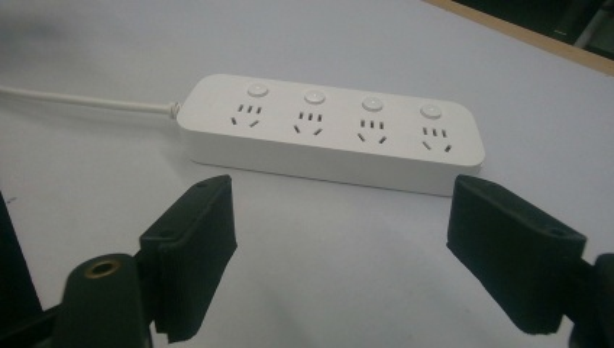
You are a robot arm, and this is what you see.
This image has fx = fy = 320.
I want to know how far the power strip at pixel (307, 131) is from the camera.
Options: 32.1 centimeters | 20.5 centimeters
20.5 centimeters
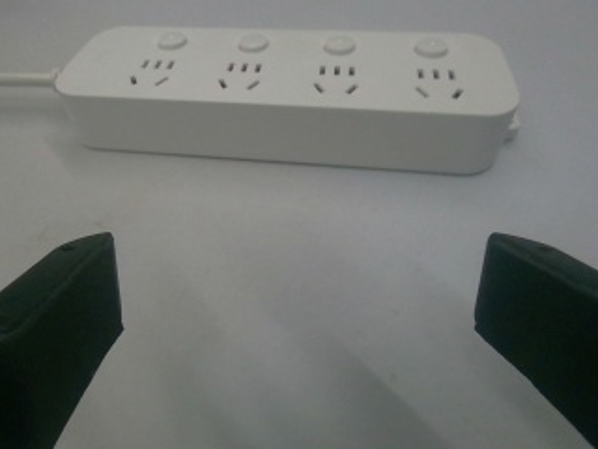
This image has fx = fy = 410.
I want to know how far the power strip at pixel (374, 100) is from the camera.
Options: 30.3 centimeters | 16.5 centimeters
16.5 centimeters
